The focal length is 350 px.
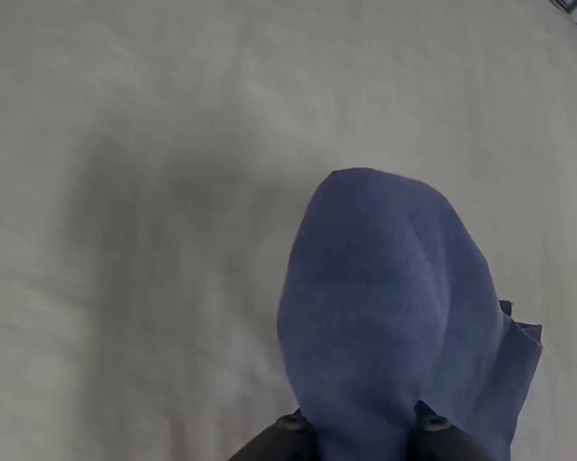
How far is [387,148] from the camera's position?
0.738 ft

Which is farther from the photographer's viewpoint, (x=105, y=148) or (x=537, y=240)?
(x=537, y=240)

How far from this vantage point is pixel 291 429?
0.085 metres

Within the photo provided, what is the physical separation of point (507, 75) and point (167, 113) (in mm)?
377

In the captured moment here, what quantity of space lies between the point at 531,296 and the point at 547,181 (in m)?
0.146

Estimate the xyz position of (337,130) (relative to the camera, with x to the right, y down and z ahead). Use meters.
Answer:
(0.029, -0.063, 0.214)

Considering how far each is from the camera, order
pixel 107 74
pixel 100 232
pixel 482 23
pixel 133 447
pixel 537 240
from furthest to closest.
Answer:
pixel 482 23
pixel 537 240
pixel 107 74
pixel 100 232
pixel 133 447

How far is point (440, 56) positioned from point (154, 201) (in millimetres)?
285

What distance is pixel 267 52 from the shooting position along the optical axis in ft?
0.706

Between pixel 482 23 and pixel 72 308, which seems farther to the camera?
pixel 482 23

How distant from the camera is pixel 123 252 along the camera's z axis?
15.3 centimetres

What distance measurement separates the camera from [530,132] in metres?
0.310

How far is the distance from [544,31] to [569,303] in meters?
0.570

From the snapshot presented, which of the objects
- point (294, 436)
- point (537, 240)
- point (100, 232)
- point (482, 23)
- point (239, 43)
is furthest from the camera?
point (482, 23)

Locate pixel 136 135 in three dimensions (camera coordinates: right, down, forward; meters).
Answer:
(-0.081, -0.049, 0.171)

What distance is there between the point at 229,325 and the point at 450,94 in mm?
264

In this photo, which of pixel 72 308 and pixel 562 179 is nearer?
pixel 72 308

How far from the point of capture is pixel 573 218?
295mm

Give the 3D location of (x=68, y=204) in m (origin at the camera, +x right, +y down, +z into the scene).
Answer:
(-0.108, -0.014, 0.151)

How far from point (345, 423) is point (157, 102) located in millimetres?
179

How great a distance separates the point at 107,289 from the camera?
146 mm

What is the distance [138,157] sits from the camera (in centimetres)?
16.8

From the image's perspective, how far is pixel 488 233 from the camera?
0.236 meters
